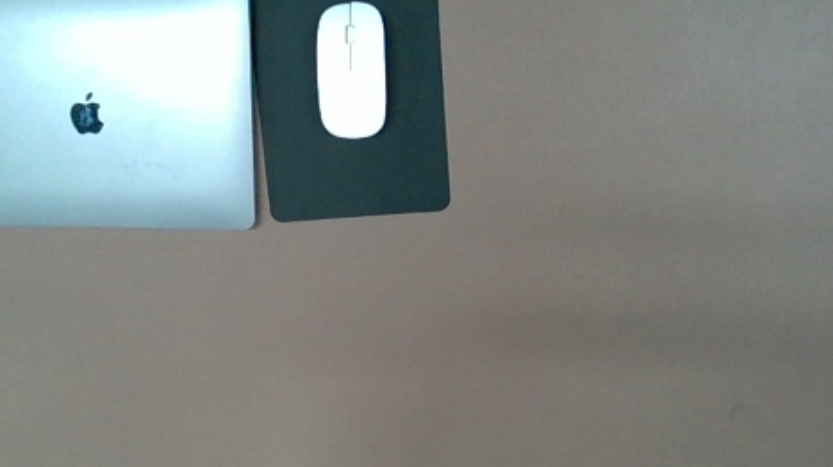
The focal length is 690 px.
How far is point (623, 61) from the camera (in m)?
0.59
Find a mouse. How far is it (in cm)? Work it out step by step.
Location: (348, 38)
Edges: (351, 2), (351, 138)
Size in the image = 138 - 2 = 136 px
True size ≈ 11.5 cm
Depth = focal length × true size / size in the image = 690 × 11.5 / 136 = 58.3 cm
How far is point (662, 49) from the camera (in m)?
0.59
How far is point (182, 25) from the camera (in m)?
0.59
